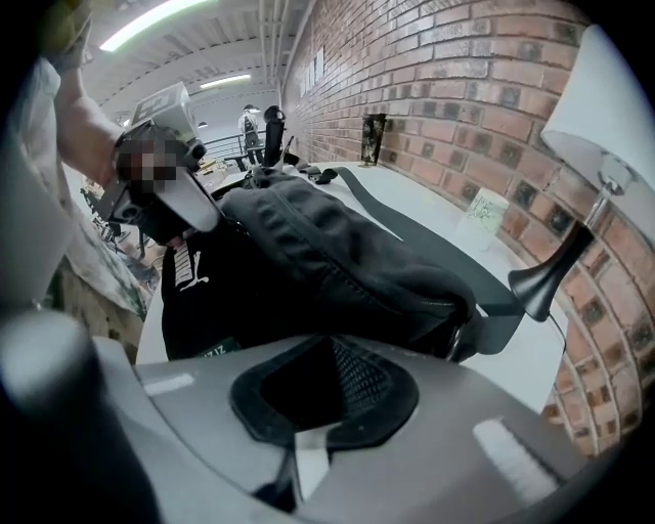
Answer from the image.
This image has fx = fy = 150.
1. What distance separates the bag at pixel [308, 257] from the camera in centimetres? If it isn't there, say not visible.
9.9 cm
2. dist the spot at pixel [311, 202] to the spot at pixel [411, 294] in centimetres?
11.9 cm
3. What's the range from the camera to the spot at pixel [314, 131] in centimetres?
134.1 cm
